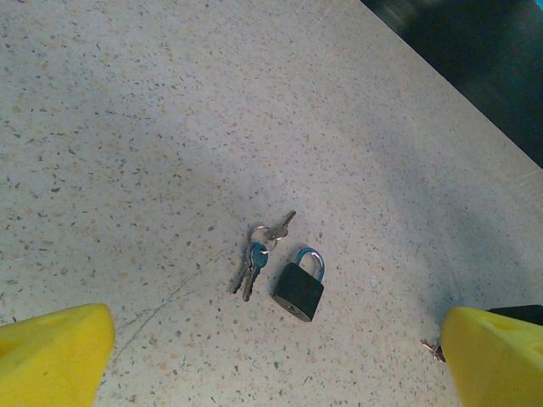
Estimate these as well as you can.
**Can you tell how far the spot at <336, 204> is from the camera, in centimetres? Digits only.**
29.5

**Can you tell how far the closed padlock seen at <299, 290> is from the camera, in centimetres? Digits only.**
22.6

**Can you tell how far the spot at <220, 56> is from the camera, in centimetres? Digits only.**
28.9

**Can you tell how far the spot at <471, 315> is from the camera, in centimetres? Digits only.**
8.2

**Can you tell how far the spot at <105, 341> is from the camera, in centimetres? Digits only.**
9.2

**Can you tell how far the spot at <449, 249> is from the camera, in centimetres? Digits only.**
36.3

